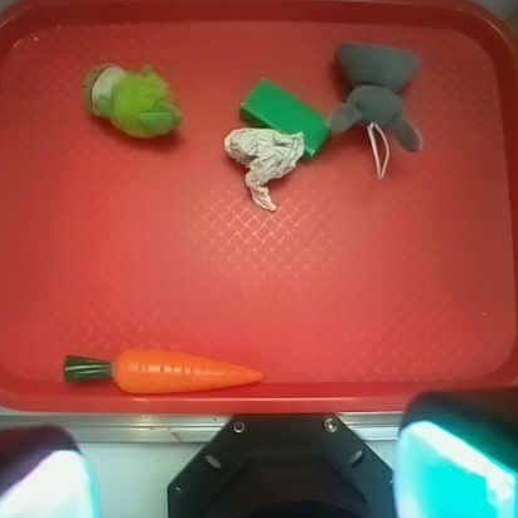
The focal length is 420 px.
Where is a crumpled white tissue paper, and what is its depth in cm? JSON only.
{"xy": [262, 156], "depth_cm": 25.5}
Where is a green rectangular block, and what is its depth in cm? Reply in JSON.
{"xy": [289, 116], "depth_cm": 27.6}
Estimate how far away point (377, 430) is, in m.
0.283
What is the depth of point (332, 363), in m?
0.283
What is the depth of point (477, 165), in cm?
29.7
